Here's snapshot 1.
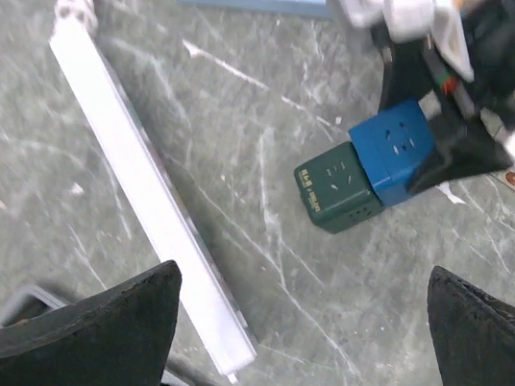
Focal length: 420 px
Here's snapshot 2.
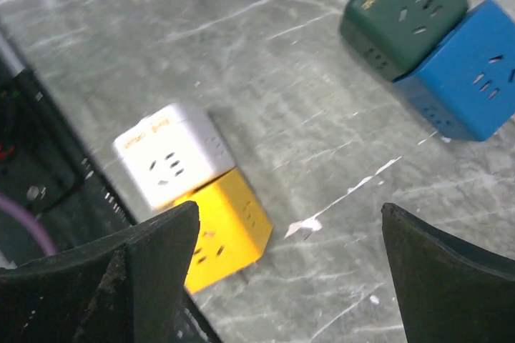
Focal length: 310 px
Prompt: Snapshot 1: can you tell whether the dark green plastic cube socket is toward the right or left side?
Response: Right.

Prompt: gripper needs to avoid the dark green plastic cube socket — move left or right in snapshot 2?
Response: Left.

